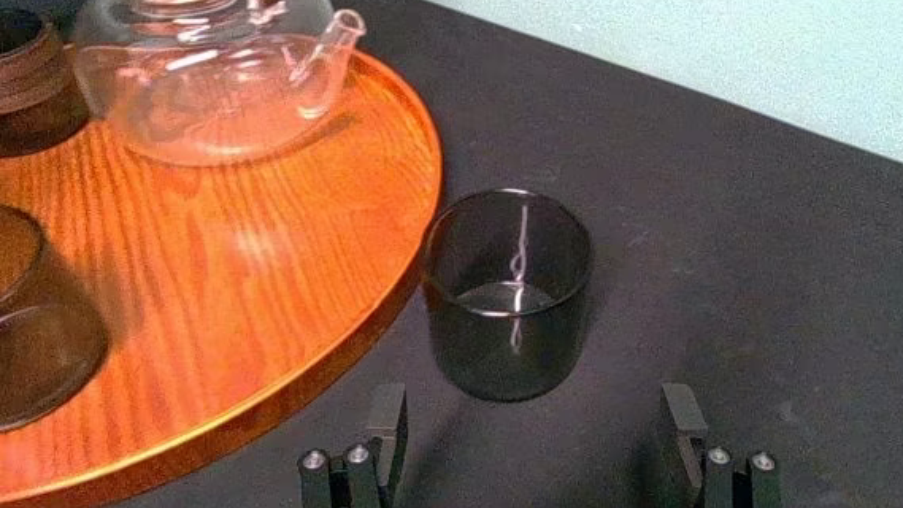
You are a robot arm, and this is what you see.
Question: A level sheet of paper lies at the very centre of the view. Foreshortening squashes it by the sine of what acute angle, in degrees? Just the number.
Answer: 46

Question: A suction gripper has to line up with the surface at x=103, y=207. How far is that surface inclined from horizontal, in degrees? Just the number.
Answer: 0

